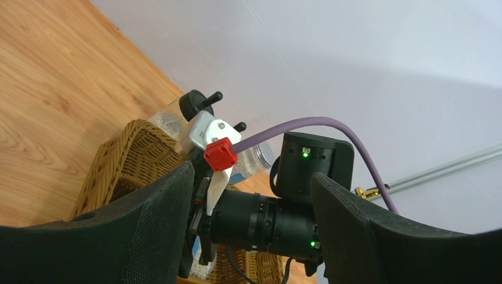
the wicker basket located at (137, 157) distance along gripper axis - 149 millimeters
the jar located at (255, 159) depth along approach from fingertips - 198 millimeters
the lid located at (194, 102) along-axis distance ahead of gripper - 236 millimeters
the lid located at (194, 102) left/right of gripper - Left
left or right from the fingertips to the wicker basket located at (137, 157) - Left
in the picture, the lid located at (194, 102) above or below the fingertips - Above
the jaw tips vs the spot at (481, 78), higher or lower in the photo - Lower
